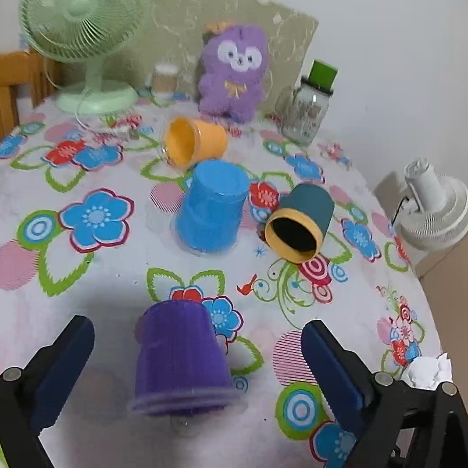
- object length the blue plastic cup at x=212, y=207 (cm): 9.4
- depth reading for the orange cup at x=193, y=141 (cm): 35.4
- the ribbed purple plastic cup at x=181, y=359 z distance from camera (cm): 14.7
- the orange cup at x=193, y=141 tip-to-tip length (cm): 9.2
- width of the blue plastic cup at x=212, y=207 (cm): 5.8
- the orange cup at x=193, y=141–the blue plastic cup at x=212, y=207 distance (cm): 16.0
